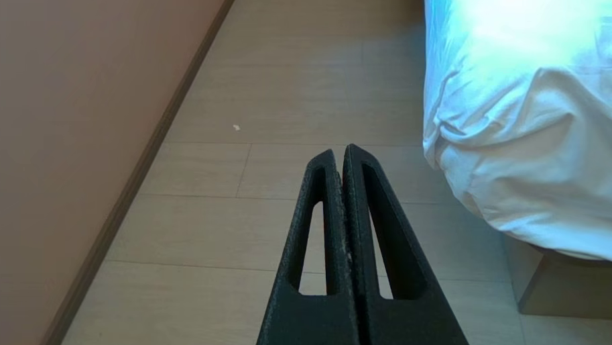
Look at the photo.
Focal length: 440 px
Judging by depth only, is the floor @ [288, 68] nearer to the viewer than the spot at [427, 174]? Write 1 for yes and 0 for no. 0
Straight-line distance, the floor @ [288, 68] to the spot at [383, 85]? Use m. About 0.326 m.
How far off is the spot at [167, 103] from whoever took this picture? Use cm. About 128.1 cm.
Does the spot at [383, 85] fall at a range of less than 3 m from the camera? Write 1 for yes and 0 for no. 1
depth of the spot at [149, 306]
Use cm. About 87.5 cm.
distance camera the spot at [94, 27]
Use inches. About 36.9 in.
